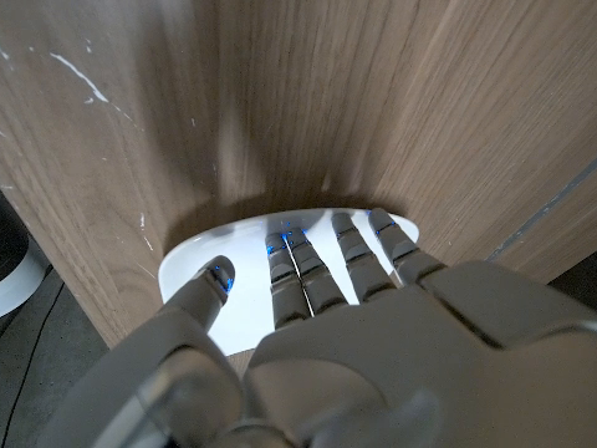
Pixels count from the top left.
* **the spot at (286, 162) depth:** 0.160 m
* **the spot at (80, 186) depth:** 0.140 m
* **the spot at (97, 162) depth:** 0.134 m
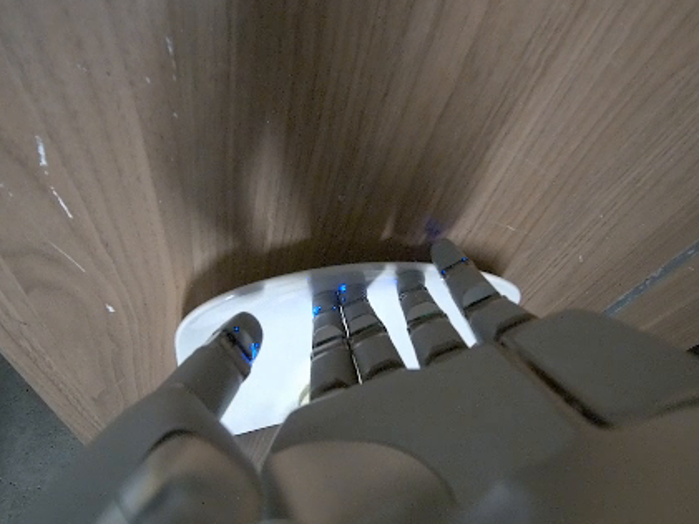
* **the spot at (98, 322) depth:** 0.177 m
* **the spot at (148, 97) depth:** 0.109 m
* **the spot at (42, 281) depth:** 0.152 m
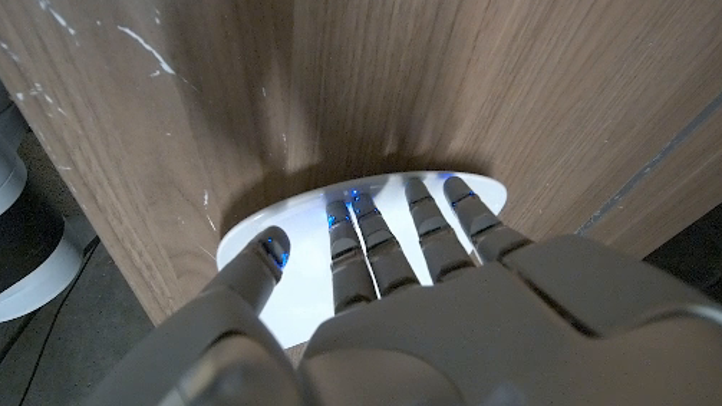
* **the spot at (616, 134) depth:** 0.226 m
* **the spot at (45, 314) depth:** 0.849 m
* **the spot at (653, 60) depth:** 0.189 m
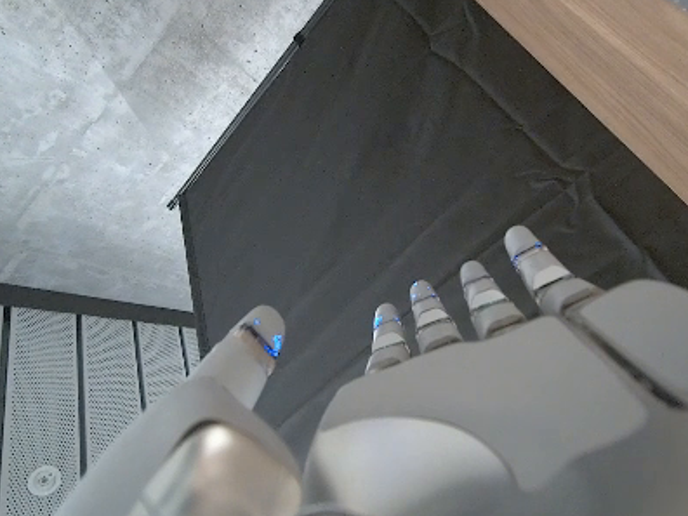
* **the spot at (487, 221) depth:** 0.568 m
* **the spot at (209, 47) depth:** 1.052 m
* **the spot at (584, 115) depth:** 0.520 m
